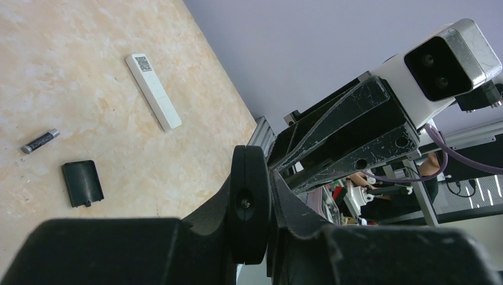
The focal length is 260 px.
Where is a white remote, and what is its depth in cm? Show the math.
Location: (139, 63)
Endpoints: (133, 54), (173, 127)
Size in the image = √((173 − 133)² + (127 − 54)²) = 83 px
Real size ≈ 14.8 cm
Distance from the camera = focal length × real size / size in the image = 260 × 14.8 / 83 = 46.4 cm
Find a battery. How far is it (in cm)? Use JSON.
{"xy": [44, 139], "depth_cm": 30.6}
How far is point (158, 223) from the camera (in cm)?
3.4
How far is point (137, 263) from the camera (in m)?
0.030
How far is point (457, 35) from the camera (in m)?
0.158
